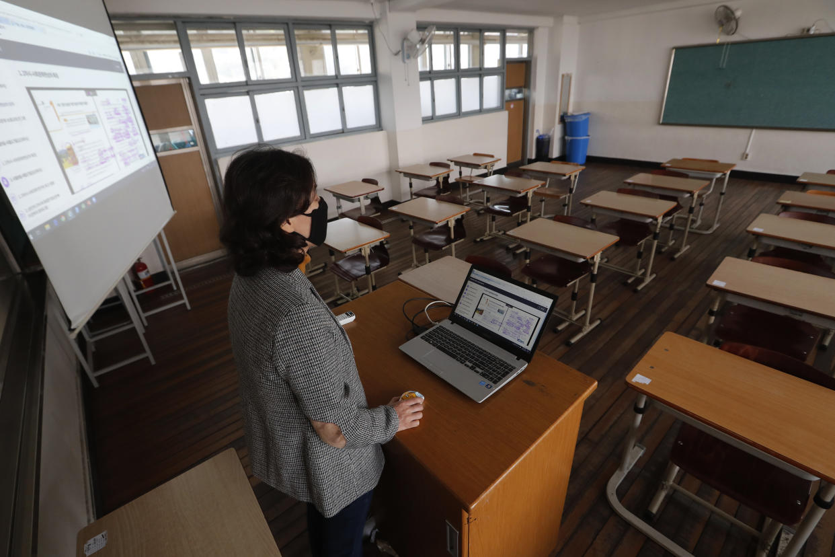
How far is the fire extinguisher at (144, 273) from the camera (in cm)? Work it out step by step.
Opposite edges: (137, 259), (149, 286)
Actual size ≈ 32.1 cm
Size in the image = √((149 - 137)² + (286 - 259)²) = 30 px
Focal length ≈ 390 px
Depth = focal length × actual size / size in the image = 390 × 32.1 / 30 = 417.3 cm
